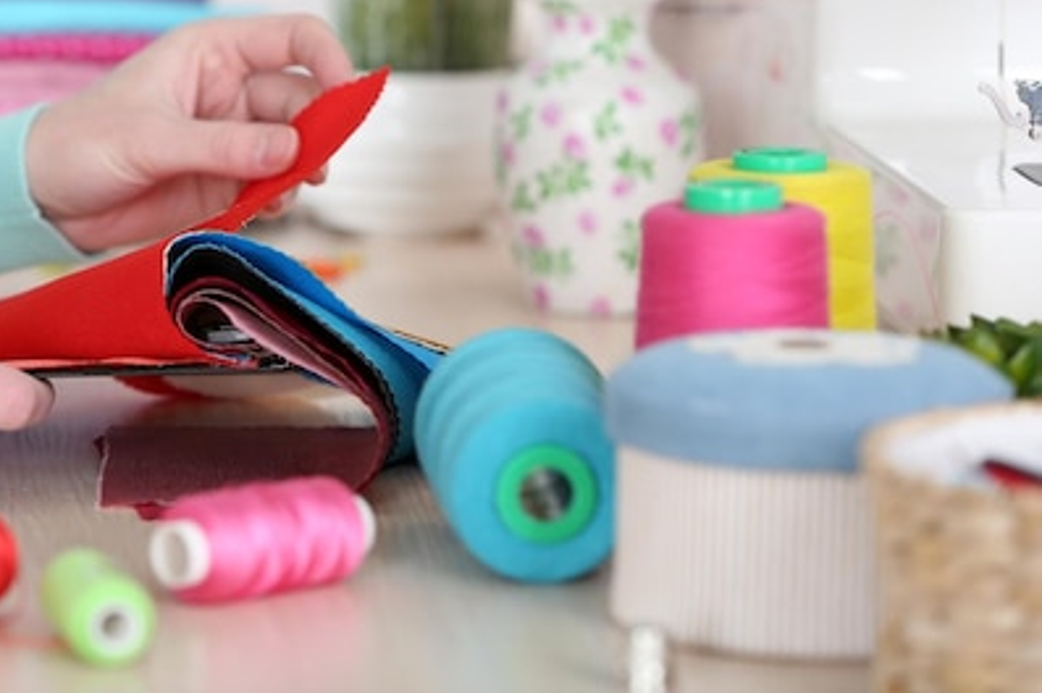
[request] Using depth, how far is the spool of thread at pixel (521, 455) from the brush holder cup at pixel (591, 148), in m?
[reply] 0.50 m.
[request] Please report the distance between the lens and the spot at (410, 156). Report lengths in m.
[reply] 1.94 m.
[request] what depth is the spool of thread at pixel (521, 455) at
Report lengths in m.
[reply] 1.24 m.
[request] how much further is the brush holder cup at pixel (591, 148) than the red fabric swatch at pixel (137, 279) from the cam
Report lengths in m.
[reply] 0.32 m.
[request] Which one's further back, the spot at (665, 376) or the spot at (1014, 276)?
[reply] The spot at (1014, 276).
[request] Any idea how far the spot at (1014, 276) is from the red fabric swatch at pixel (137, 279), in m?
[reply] 0.32 m.
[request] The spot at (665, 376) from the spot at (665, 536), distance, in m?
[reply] 0.05 m.
